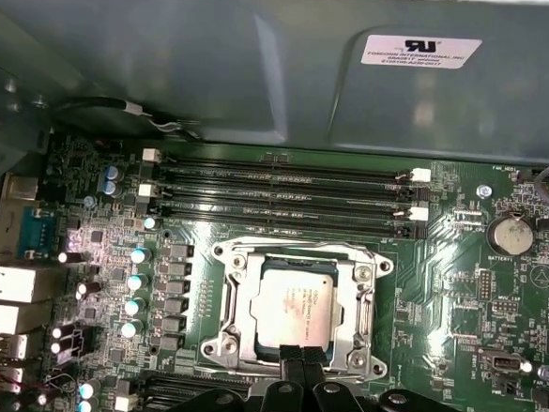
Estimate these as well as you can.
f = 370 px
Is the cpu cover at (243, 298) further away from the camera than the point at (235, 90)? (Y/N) Y
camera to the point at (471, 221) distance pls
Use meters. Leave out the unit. 0.206
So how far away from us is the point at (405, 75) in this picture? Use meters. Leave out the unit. 0.121
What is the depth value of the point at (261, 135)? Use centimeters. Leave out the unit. 21.0
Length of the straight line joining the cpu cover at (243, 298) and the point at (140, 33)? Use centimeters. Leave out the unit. 14.0
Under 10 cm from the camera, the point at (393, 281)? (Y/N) N
